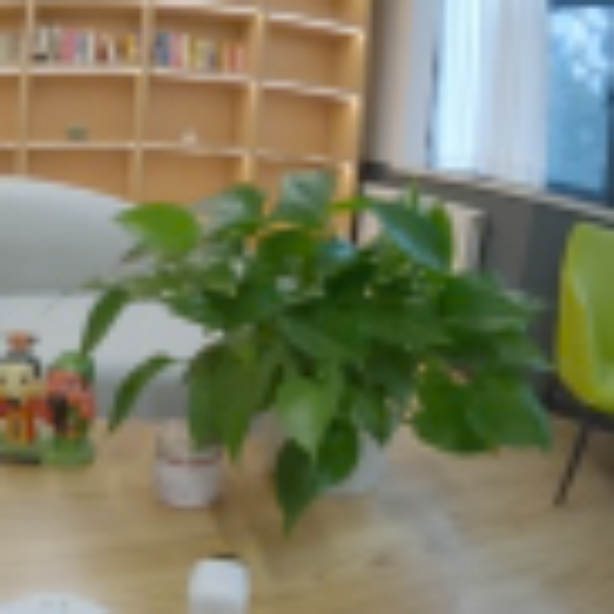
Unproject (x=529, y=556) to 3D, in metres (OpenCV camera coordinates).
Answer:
(0.574, 0.584, 1.297)

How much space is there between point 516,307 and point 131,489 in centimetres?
42.3

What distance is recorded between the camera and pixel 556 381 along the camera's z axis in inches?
89.76

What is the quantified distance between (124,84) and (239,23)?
2.310ft

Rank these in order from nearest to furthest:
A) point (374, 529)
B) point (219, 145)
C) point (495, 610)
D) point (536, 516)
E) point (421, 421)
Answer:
point (421, 421) → point (374, 529) → point (495, 610) → point (536, 516) → point (219, 145)

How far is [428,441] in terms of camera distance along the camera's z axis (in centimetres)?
49.0

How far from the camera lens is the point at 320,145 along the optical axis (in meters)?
3.25

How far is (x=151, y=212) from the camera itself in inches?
19.50

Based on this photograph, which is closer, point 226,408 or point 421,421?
point 226,408

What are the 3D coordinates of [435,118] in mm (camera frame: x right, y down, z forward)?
(738, -1075, 3162)

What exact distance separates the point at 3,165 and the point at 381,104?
2006 mm

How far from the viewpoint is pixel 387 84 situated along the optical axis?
3.09m

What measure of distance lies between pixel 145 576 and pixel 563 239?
218.1 centimetres

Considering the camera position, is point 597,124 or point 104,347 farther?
point 597,124

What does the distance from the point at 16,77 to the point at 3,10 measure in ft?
1.28

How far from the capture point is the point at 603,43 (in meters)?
2.48

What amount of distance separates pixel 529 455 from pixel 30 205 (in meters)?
1.74

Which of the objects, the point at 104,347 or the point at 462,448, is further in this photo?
the point at 104,347

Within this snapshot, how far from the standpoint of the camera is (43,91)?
8.460 feet

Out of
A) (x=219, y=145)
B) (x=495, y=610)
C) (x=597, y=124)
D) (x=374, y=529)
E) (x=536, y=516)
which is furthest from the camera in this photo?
(x=219, y=145)

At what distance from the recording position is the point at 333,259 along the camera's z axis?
1.750ft

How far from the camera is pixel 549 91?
2.58 meters

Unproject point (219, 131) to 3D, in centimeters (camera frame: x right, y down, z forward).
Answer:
(-43.3, -94.2, 302.3)
